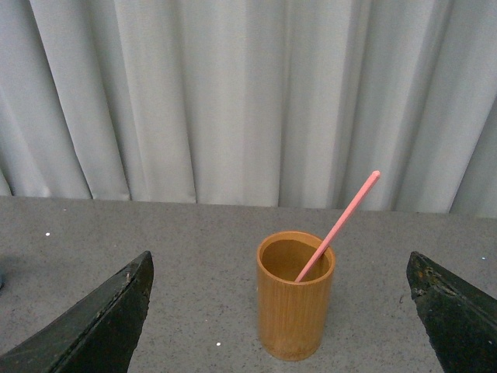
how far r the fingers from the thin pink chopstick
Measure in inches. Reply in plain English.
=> Something like 8.9 in.
